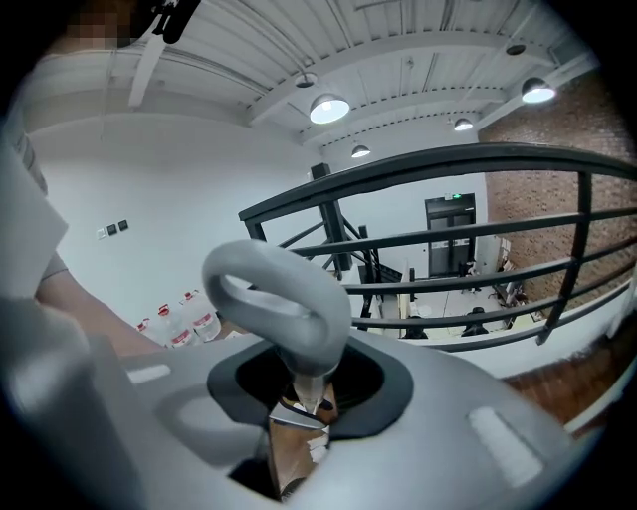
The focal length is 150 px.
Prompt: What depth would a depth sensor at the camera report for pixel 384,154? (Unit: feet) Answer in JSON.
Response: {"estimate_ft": 14.2}

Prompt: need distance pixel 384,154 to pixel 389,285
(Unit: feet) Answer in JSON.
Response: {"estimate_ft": 18.1}

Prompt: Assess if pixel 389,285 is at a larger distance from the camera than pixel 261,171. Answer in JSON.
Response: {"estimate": false}

